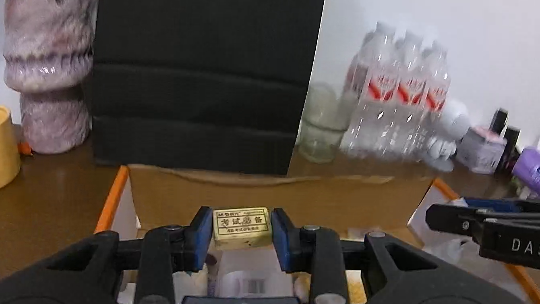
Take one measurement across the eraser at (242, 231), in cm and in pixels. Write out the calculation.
True size ≈ 1.8 cm
Edge pixels: (241, 208), (243, 248)
Size in the image = sqrt((243 - 241)^2 + (248 - 208)^2) = 40 px
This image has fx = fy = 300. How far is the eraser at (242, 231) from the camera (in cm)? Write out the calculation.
Distance from the camera = focal length * true size / size in the image = 300 * 1.8 / 40 = 13.5 cm
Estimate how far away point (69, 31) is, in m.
0.298
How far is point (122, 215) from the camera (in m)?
0.212
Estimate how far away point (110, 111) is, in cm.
33.4
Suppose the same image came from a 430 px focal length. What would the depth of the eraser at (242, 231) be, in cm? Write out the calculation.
Distance from the camera = focal length * true size / size in the image = 430 * 1.8 / 40 = 19.4 cm
